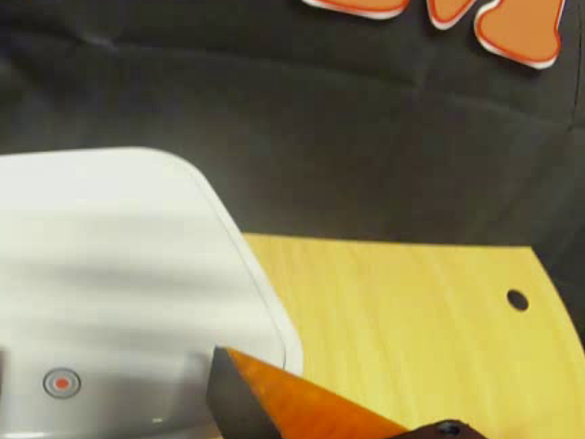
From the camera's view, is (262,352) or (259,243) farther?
(259,243)

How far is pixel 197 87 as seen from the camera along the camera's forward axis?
0.432m

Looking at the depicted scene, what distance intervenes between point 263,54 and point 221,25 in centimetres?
5.7

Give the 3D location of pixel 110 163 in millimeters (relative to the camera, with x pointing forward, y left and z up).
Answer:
(286, 129, 45)

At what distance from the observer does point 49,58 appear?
0.366 m

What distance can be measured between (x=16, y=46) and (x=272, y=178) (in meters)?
0.365

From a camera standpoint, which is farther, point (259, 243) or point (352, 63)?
point (259, 243)

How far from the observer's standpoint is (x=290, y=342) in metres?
0.224

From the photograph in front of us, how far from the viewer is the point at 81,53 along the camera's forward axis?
37.1 cm

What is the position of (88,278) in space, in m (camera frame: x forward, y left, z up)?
(0.208, 0.104, -0.037)

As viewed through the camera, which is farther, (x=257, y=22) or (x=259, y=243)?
(x=259, y=243)

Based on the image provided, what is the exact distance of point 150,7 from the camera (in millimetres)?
348

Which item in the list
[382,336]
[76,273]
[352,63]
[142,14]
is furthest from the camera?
[382,336]

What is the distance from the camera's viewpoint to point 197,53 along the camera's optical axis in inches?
15.71

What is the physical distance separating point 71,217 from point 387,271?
59.3 centimetres

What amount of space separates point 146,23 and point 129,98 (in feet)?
0.333

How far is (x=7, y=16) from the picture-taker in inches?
12.48

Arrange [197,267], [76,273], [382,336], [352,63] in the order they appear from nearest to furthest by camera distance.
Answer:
[76,273] < [197,267] < [352,63] < [382,336]

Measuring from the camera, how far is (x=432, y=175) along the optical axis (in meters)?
0.632

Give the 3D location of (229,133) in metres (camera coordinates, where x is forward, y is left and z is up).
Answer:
(0.493, 0.071, 0.113)

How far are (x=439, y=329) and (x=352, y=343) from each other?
171 millimetres

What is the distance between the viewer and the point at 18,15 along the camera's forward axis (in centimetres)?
31.9

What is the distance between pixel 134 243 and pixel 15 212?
79 millimetres
